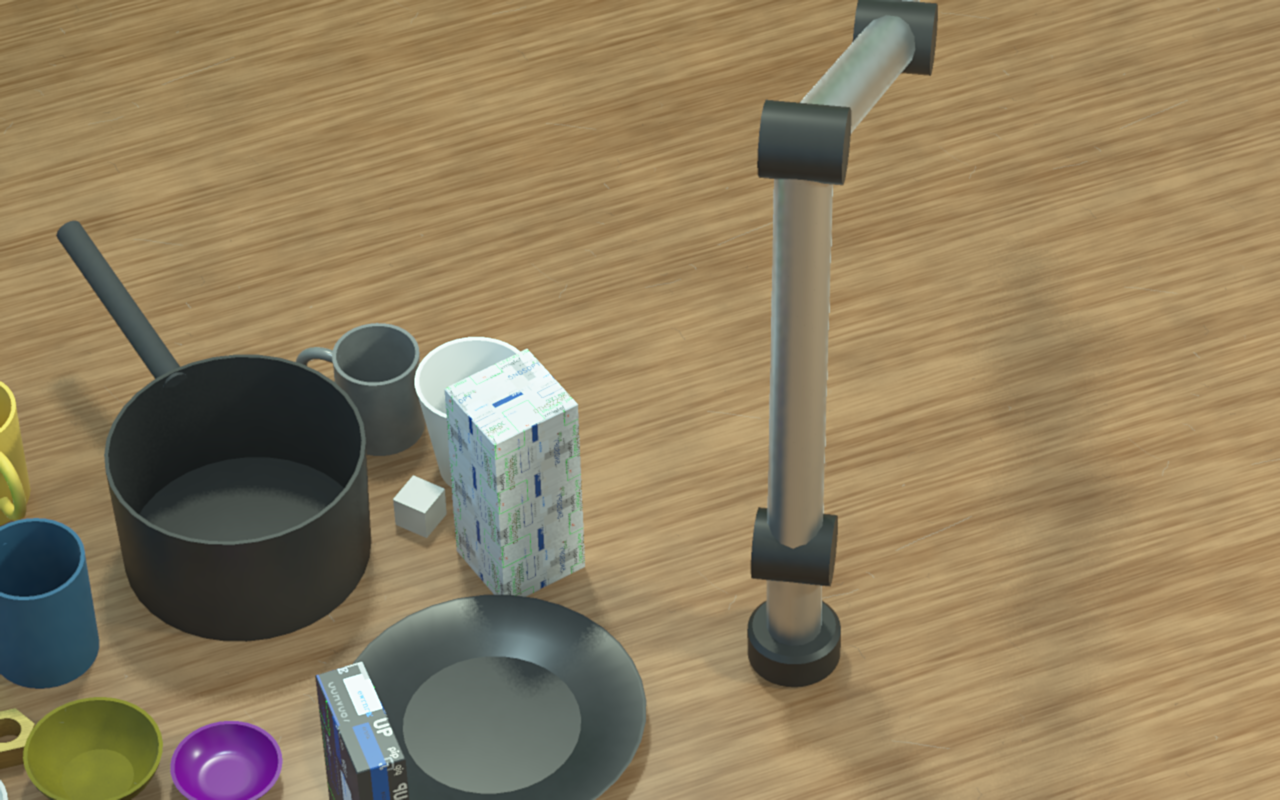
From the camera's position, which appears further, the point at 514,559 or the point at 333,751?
the point at 514,559

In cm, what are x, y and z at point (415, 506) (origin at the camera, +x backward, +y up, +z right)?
(-350.4, -8.3, -17.5)

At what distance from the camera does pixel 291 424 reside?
354.4 centimetres

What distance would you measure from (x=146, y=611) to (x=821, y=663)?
1.728 ft

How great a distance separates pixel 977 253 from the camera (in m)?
3.727

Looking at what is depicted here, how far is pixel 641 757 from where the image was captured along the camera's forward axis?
3.361 m

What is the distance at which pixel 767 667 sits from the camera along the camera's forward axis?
3.394 m

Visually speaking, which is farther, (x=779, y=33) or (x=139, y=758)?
(x=779, y=33)

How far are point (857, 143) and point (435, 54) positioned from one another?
1.259ft

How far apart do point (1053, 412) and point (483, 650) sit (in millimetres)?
515

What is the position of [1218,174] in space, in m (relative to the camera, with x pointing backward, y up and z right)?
(-3.787, 0.190, 0.488)

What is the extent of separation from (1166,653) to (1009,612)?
0.410ft

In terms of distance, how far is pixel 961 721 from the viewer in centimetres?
337.9

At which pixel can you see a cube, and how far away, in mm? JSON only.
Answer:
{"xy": [419, 506], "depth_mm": 3503}

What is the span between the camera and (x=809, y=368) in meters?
3.205

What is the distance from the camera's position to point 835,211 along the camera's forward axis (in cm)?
376.6

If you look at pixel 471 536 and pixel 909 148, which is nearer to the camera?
pixel 471 536

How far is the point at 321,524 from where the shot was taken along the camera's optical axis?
3.390 m
